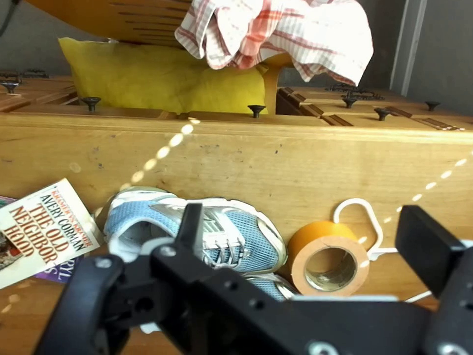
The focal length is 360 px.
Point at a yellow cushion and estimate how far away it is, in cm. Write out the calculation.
Position in the image: (143, 77)
Endpoints: (72, 70), (264, 88)
Span in pixels = sqrt((264 - 72)^2 + (88 - 70)^2) = 193 px
Actual span: about 39.0 cm
Distance from the camera = focal length * actual span / span in pixels = 360 * 39.0 / 193 = 72.7 cm
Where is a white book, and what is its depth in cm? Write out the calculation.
Position in the image: (22, 239)
Endpoints: (11, 203), (42, 271)
Span in pixels = sqrt((42 - 11)^2 + (271 - 203)^2) = 75 px
Actual span: about 10.7 cm
Distance from the camera = focal length * actual span / span in pixels = 360 * 10.7 / 75 = 51.4 cm
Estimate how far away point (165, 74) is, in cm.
72.7
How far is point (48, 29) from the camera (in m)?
1.246
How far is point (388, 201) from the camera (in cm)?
56.5
